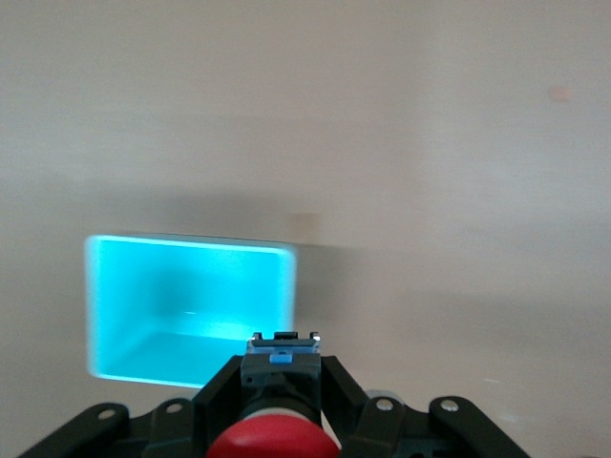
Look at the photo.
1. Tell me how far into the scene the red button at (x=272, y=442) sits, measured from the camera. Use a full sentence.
The distance from the camera to the red button at (x=272, y=442) is 97 mm.
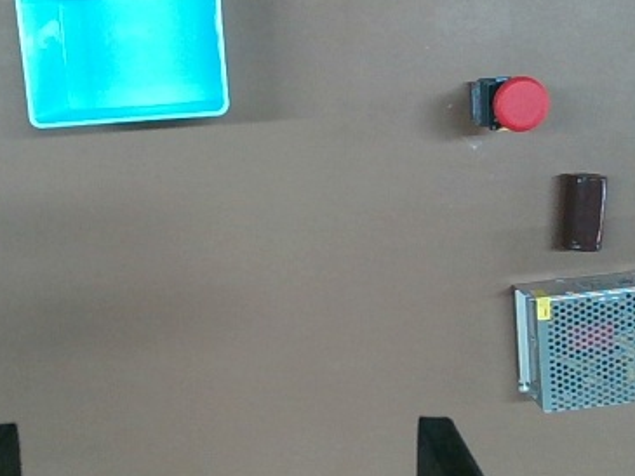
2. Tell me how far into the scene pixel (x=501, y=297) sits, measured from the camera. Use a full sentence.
The distance from the camera to pixel (x=501, y=297) is 595 mm.
